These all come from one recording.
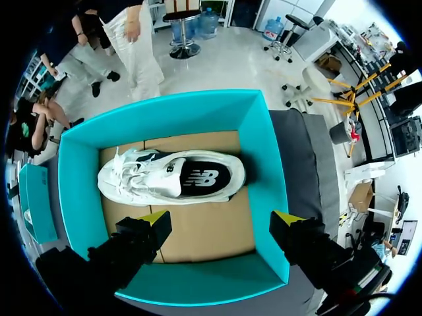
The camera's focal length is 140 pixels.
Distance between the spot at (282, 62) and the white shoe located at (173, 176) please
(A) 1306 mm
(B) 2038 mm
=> B
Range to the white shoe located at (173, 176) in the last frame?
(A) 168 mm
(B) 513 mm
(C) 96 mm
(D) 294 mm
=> A
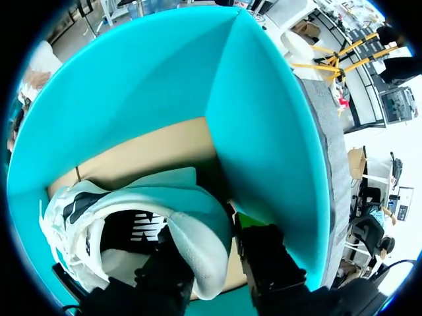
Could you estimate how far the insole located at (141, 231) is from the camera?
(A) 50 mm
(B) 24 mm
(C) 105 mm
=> C
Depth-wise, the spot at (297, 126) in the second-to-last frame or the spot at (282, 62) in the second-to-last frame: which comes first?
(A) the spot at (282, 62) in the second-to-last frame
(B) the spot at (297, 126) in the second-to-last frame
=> B
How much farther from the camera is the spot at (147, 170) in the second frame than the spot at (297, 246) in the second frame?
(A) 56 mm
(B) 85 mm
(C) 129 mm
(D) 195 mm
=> B
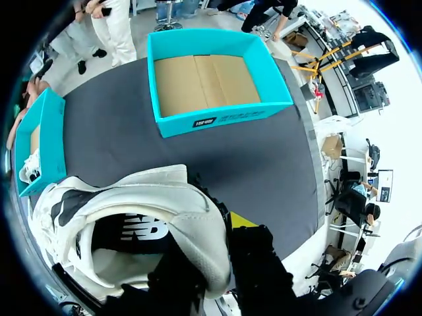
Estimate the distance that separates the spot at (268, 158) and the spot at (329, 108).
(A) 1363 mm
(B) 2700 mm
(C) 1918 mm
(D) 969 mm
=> B
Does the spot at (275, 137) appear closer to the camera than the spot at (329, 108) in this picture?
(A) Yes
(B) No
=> A
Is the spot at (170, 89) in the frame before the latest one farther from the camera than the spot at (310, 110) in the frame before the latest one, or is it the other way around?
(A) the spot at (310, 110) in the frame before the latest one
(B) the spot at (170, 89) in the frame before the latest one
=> A
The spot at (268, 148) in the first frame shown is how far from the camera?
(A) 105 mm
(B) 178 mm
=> B
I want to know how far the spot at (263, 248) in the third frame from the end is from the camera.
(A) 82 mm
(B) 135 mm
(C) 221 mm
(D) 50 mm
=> C
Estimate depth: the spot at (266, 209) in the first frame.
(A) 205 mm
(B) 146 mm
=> A
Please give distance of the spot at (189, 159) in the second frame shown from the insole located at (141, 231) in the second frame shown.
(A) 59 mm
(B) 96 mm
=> B
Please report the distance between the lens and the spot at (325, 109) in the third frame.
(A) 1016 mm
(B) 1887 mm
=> B
